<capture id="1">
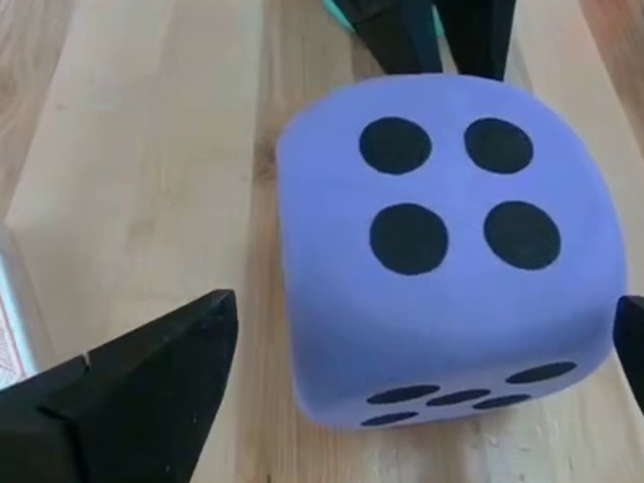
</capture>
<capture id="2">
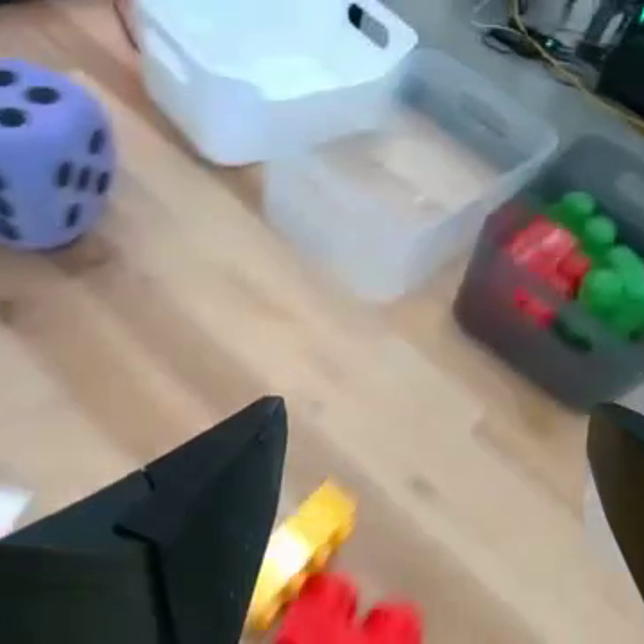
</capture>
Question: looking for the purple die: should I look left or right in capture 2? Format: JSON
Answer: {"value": "left"}

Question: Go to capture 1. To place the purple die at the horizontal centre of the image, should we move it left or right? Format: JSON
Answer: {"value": "left"}

